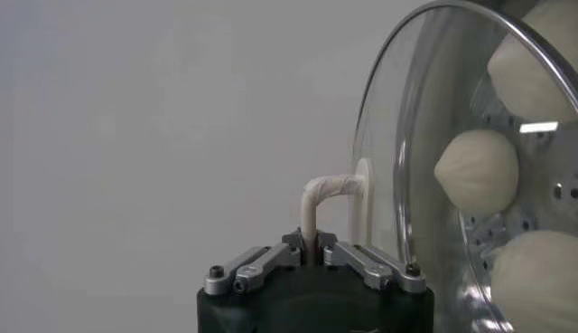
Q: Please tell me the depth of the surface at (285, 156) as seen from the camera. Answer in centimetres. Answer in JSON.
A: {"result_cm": 51.9}
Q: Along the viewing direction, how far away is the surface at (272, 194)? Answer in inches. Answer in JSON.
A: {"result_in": 20.5}
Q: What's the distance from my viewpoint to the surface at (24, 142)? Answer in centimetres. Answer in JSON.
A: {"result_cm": 49.1}
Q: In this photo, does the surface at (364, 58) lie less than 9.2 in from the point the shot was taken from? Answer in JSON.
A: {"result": false}
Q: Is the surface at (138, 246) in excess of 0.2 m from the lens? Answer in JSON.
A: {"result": true}
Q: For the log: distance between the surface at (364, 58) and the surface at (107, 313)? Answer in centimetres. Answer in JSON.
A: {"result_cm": 64.3}
